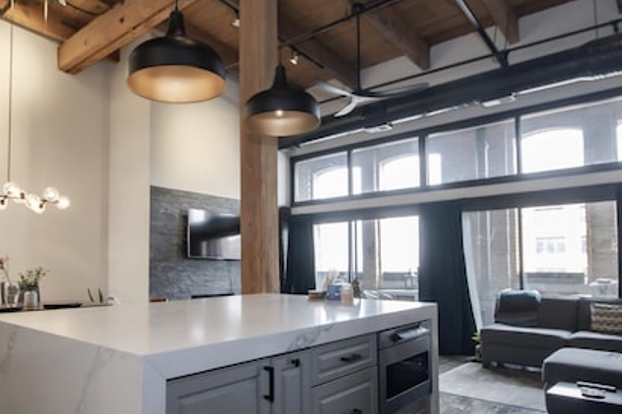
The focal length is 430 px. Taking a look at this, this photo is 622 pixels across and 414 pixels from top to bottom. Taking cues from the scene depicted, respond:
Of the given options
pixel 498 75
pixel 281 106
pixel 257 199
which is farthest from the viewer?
pixel 498 75

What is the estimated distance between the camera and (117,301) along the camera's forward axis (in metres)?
5.77

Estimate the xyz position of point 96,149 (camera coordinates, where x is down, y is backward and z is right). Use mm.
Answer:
(-852, -6143, -3200)

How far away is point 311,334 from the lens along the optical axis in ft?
5.21

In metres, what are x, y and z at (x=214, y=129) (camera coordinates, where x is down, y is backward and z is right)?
(-1.29, -7.27, -1.66)

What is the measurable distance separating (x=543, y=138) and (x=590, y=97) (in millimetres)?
656

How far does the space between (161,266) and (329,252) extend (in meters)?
3.57

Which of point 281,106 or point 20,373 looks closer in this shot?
point 20,373

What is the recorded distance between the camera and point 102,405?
3.59ft

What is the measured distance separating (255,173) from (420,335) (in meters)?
1.71

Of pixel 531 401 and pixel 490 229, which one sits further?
pixel 490 229

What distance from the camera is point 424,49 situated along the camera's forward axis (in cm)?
651

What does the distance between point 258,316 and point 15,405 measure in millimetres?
1005

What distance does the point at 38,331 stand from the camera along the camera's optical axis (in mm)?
1360

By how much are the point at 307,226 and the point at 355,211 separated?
1.15 metres

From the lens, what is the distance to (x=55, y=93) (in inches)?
225

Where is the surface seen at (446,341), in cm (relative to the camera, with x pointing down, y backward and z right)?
(199, -644, 194)

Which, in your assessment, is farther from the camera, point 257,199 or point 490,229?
point 490,229

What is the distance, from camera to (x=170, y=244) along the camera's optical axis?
20.2ft

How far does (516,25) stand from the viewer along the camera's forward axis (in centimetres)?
594

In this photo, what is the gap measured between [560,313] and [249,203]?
14.3 feet

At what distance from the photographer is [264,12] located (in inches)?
137

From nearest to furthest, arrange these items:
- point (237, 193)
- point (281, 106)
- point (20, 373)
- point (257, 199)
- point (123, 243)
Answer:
1. point (20, 373)
2. point (281, 106)
3. point (257, 199)
4. point (123, 243)
5. point (237, 193)
